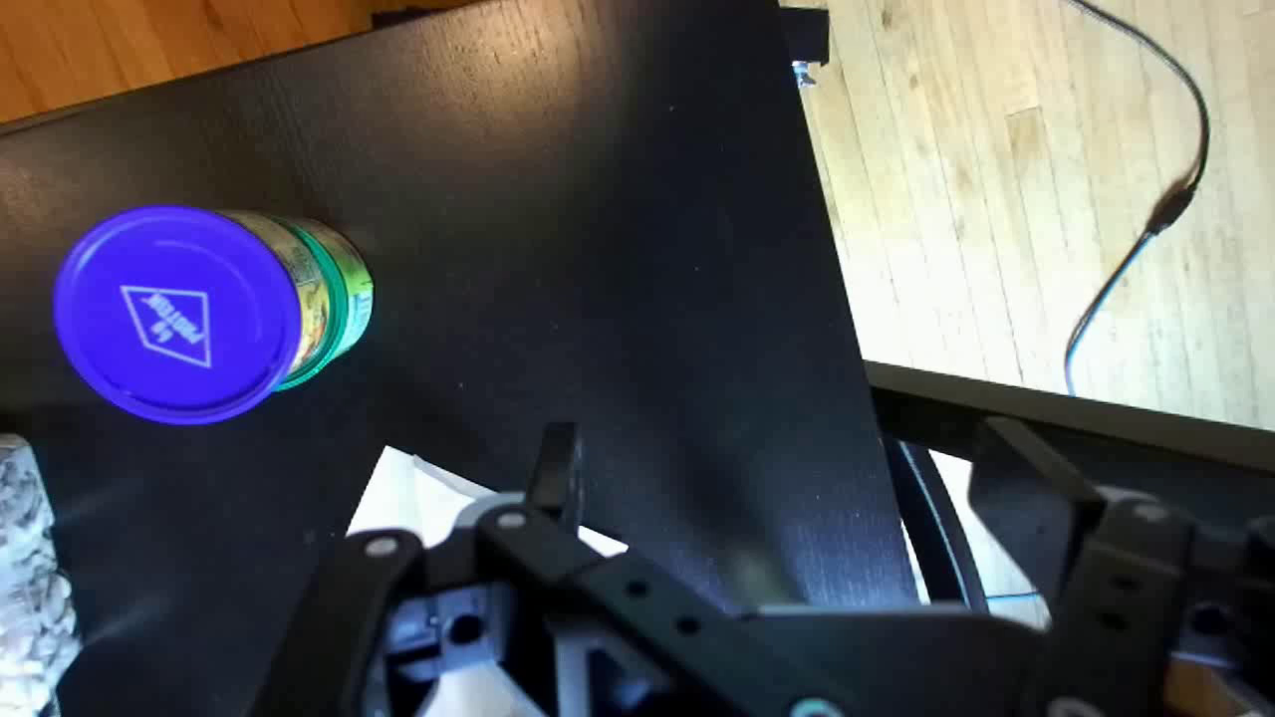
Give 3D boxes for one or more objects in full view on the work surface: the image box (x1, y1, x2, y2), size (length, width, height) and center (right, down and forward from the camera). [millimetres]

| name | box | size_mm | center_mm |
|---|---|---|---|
| can with blue lid | [55, 206, 373, 424] | [93, 83, 132] | [-186, -27, 352] |

